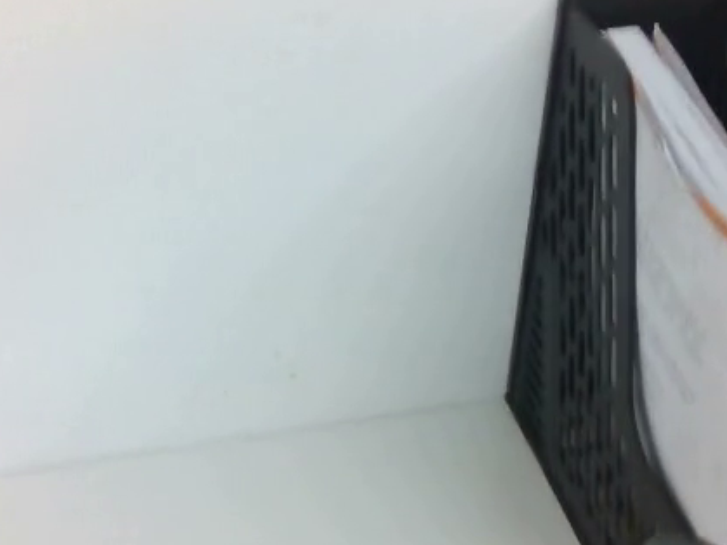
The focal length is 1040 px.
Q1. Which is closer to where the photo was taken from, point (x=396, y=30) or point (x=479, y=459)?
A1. point (x=396, y=30)

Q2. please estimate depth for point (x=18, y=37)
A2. approx. 47.8 cm

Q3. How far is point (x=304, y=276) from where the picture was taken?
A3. approx. 59.8 cm

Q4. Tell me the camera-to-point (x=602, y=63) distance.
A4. approx. 50.5 cm

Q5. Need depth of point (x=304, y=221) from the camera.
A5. approx. 57.6 cm

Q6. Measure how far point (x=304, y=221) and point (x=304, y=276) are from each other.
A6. approx. 3.7 cm

